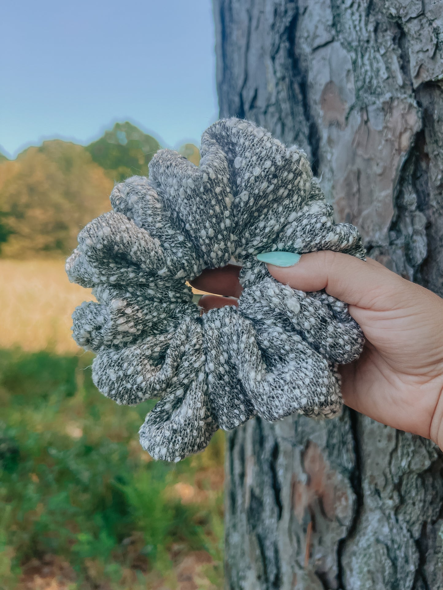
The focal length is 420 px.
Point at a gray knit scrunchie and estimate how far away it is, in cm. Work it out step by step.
Position in the image: (222, 340)
Endpoints: (196, 451), (231, 120)
Apparent size = sqrt((231 - 196)^2 + (451 - 120)^2) = 333 px
True size: about 15.5 cm
Distance from the camera = focal length * true size / apparent size = 420 * 15.5 / 333 = 19.5 cm
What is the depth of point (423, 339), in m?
0.212
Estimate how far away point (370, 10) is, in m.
0.260
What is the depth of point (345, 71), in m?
0.270
